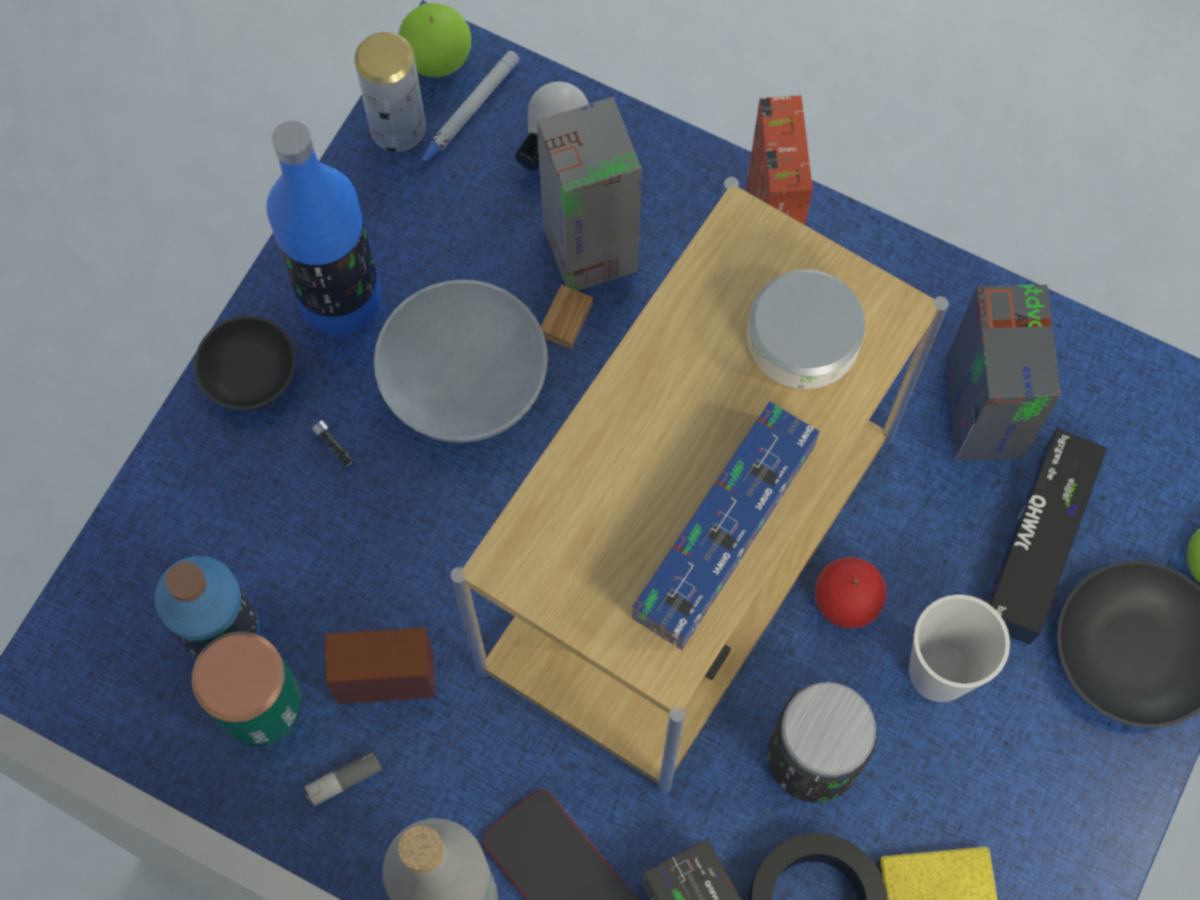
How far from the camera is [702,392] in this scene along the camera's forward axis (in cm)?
144.1

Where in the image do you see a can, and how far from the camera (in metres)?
[390, 91], 1.735 metres

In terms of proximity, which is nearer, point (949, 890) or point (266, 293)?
point (949, 890)

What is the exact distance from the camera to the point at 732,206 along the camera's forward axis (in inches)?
58.78

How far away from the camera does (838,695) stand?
1.54 metres

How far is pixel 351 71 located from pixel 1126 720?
1582mm

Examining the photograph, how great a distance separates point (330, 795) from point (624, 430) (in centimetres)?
43.6

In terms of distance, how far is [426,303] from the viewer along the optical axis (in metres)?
1.75

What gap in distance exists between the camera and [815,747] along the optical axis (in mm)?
1531

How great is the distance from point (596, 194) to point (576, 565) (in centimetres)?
37.7

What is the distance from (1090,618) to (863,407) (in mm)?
382

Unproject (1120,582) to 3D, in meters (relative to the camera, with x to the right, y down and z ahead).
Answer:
(0.452, 0.115, 1.688)

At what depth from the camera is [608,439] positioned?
4.688 feet

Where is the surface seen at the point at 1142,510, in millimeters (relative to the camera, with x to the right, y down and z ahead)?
(481, 54, 1725)

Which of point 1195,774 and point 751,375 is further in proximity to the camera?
point 1195,774

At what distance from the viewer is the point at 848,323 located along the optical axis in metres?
1.42

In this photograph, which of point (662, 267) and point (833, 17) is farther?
point (833, 17)

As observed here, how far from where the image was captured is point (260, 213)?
2.69 meters
